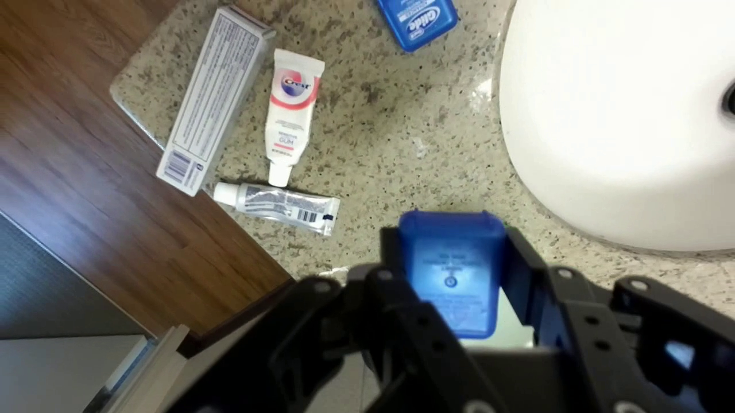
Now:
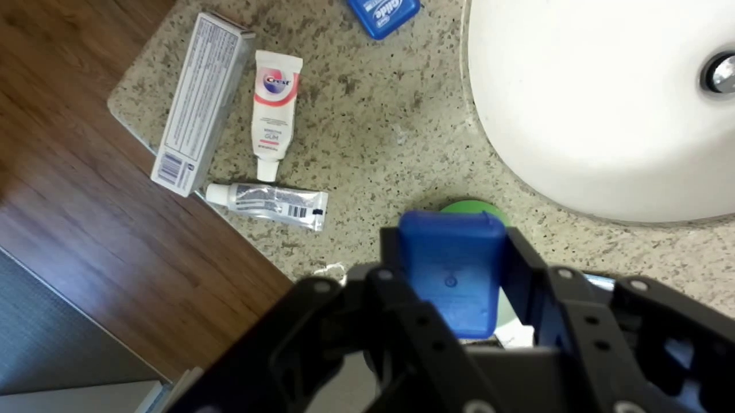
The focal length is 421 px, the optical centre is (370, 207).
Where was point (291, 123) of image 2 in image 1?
[308, 128]
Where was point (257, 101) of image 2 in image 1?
[273, 102]
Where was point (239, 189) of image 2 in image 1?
[248, 191]
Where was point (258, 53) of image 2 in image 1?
[277, 51]
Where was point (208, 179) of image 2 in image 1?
[215, 176]
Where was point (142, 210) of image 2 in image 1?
[130, 168]
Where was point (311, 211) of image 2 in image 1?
[321, 216]
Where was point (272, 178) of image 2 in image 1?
[284, 184]
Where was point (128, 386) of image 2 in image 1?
[112, 339]
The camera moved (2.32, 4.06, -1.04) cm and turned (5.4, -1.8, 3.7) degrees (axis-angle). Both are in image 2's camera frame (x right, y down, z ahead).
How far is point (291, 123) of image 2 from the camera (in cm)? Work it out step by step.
Match in image 1: (308, 128)
Lens distortion: small
Without the rotation = (308, 128) rotated by (-5.4, 1.8, -3.7) degrees = (319, 172)
Parallax in y = 172 - 123 = 49 px
Pixels from centre = 172 - 207 = -35 px
Depth = (focal length · move down - pixels from centre · move ahead) / parallax = (421 · 4.06 - (-35) · (-1.04)) / 49 = (1709.26 - 36.4) / 49 = 1672.86 / 49 = 34.1 cm
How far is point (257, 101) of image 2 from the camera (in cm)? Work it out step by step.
Match in image 1: (273, 102)
Lens distortion: small
Without the rotation = (273, 102) rotated by (-5.4, 1.8, -3.7) degrees = (283, 150)
Parallax in y = 150 - 101 = 49 px
Pixels from centre = 150 - 207 = -57 px
Depth = (focal length · move down - pixels from centre · move ahead) / parallax = (421 · 4.06 - (-57) · (-1.04)) / 49 = (1709.26 - 59.28) / 49 = 1649.98 / 49 = 33.7 cm
